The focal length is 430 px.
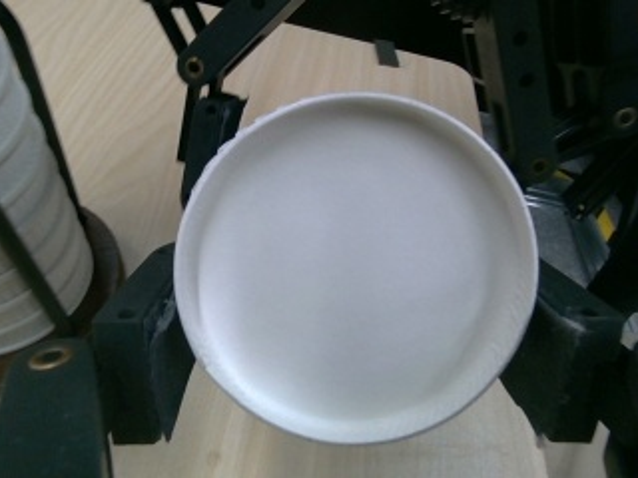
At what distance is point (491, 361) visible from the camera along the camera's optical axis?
0.071m

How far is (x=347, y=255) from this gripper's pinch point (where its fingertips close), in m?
0.042

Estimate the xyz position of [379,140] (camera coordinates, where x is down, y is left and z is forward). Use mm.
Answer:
(-16, -10, 70)

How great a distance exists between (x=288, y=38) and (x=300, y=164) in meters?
0.377

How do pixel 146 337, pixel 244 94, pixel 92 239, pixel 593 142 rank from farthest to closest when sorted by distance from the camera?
1. pixel 244 94
2. pixel 92 239
3. pixel 593 142
4. pixel 146 337

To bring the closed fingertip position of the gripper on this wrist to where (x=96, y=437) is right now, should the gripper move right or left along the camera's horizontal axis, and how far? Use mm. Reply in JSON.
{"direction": "left", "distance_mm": 30}

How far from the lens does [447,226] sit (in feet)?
0.236

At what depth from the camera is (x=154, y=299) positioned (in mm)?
73

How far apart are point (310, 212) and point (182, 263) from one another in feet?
0.075

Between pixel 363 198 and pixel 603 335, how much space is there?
41 millimetres

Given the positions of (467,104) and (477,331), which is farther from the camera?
(467,104)

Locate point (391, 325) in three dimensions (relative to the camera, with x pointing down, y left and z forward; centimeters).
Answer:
(1.5, -1.2, 7.4)

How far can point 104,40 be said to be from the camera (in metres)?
0.352

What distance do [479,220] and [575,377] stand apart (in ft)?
0.093

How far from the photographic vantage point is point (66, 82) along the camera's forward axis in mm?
311

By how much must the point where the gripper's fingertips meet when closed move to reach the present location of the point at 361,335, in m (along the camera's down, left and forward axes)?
(0.009, -0.004, -0.040)

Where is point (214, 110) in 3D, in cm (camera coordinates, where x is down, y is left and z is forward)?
(-3.5, 2.8, 11.6)

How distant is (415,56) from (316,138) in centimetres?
40.9

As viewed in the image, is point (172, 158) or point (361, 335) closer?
point (361, 335)

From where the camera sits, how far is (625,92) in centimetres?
10.8

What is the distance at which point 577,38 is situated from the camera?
0.355 ft

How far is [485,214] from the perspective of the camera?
7.2cm

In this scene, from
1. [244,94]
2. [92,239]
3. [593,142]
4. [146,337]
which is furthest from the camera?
[244,94]

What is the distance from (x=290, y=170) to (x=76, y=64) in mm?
340

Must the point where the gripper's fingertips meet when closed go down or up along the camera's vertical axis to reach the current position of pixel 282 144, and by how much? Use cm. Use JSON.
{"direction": "up", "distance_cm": 2.3}

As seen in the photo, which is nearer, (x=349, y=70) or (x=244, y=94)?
(x=244, y=94)

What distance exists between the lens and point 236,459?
17.9 centimetres
